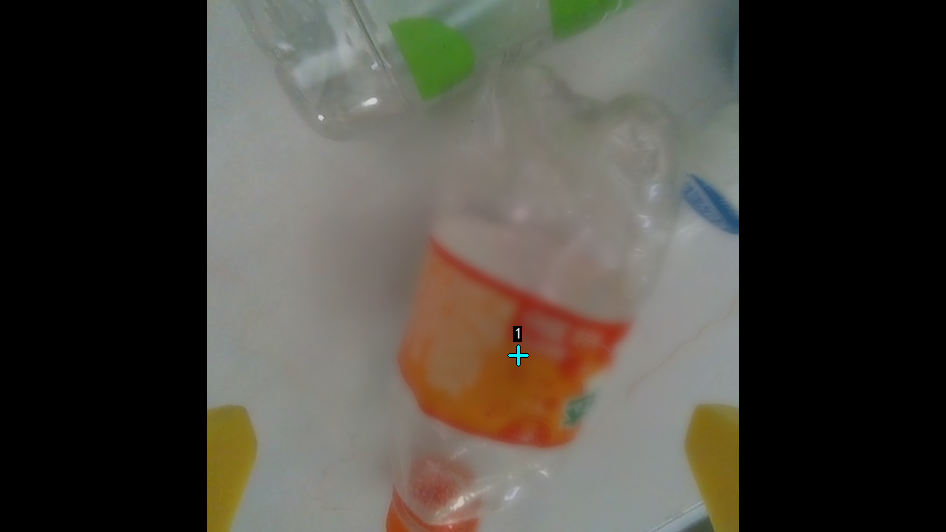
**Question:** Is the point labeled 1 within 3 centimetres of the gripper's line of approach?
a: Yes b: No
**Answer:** a

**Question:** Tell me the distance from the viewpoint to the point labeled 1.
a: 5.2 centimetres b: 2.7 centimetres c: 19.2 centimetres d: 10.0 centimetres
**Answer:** d

